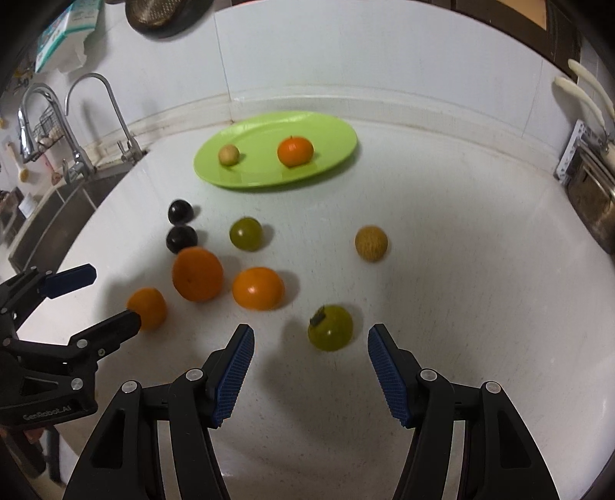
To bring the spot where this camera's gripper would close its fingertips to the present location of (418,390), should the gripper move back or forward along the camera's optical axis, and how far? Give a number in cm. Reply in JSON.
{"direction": "back", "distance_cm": 6.1}

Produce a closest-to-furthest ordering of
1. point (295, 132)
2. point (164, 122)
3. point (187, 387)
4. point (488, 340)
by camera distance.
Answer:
point (187, 387)
point (488, 340)
point (295, 132)
point (164, 122)

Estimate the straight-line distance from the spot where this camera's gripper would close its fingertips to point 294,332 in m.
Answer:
0.029

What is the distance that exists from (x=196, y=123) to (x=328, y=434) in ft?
1.781

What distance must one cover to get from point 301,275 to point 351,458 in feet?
0.441

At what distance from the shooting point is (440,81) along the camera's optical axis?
260 mm

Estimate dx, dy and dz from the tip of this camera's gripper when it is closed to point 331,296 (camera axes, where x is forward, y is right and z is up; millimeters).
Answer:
(39, 14, 14)

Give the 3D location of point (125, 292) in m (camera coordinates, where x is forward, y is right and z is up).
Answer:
(0.178, -0.181, -0.027)

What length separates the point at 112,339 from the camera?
95mm

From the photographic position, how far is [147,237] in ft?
0.717

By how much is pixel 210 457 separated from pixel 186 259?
0.136m

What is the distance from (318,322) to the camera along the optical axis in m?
0.135

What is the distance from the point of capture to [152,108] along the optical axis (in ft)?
1.188

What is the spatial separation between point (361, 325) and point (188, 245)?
156 mm

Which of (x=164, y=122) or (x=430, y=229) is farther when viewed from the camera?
(x=164, y=122)

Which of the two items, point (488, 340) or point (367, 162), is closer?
point (488, 340)

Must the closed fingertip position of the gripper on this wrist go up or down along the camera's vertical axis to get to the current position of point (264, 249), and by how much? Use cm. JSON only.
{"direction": "up", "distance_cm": 5.0}

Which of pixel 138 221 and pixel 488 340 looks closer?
pixel 488 340

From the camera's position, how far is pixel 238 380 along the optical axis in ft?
0.280

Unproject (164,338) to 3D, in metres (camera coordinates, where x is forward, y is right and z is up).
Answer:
(0.153, -0.114, -0.057)

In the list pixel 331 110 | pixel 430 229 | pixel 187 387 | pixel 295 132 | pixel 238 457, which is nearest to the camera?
pixel 187 387

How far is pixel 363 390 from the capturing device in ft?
0.423

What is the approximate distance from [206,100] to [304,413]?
52.1 centimetres

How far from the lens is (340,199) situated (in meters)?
0.227

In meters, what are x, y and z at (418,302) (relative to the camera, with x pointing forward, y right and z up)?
(0.161, 0.079, -0.027)

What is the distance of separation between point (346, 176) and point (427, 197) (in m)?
0.092

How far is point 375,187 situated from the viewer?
0.776 ft
